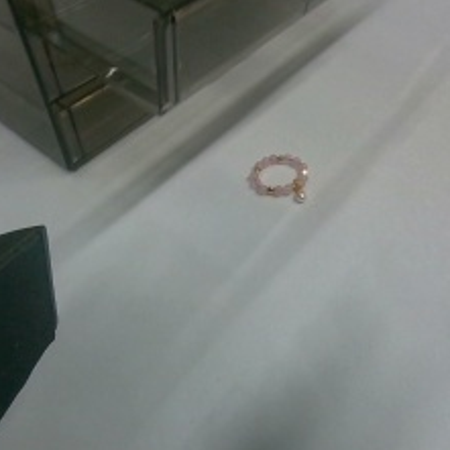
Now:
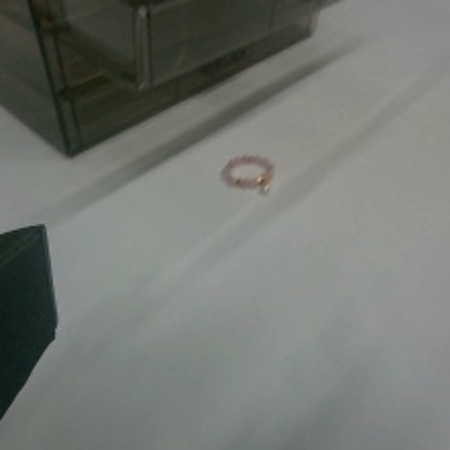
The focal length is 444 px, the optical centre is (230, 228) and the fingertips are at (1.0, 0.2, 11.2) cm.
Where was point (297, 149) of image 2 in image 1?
[329, 143]
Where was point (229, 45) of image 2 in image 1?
[261, 38]
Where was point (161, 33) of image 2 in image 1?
[187, 38]
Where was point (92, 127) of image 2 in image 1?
[92, 131]
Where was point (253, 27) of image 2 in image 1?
[288, 12]
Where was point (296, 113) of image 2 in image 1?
[322, 96]
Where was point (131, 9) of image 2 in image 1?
[154, 14]
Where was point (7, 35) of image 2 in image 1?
out of view
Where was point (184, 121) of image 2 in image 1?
[197, 114]
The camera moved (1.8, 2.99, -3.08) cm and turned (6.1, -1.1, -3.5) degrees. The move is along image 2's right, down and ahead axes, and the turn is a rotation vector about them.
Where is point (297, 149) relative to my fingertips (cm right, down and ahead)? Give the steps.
Match in image 1: (329, 143)
Lens distortion: small
With the camera's turn undone = (329, 143) rotated by (-6.1, 1.1, 3.5) degrees = (340, 197)
Parallax in y = 197 - 149 = 48 px
Pixels from centre = 197 - 228 = -31 px
Depth = (focal length * move down - pixels from centre * move ahead) / parallax = (444 * 2.99 - (-31) * (-3.08)) / 48 = (1327.56 - 95.48) / 48 = 1232.08 / 48 = 25.7 cm
Right of the camera = (x - centre x) * depth / focal length = (297 - 230) * 25.7 / 444 = 3.9 cm
Down from the camera = (y - centre y) * depth / focal length = (149 - 228) * 25.7 / 444 = -4.6 cm
Offset = (right, down, depth) - fingertips = (3.9, -4.6, 25.7) - (1.0, 0.2, 11.2) = (2.9, -4.8, 14.5) cm
Between the fingers? no
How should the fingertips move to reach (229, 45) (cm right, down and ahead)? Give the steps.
Match in image 1: (261, 38)
Lens distortion: small
With the camera's turn undone = (261, 38) rotated by (-6.1, 1.1, 3.5) degrees = (278, 94)
Parallax in x = 278 - 229 = 49 px
Pixels from centre = 278 - 230 = 48 px
Depth = (focal length * move right - pixels from centre * move ahead) / parallax = (444 * 1.8 - 48 * (-3.08)) / 49 = (799.2 - (-147.84)) / 49 = 947.04 / 49 = 19.3 cm
Right of the camera = (x - centre x) * depth / focal length = (229 - 230) * 19.3 / 444 = 0.0 cm
Down from the camera = (y - centre y) * depth / focal length = (45 - 228) * 19.3 / 444 = -8.0 cm
Offset = (right, down, depth) - fingertips = (0.0, -8.0, 19.3) - (1.0, 0.2, 11.2) = (-1.0, -8.2, 8.1) cm
Between the fingers? no
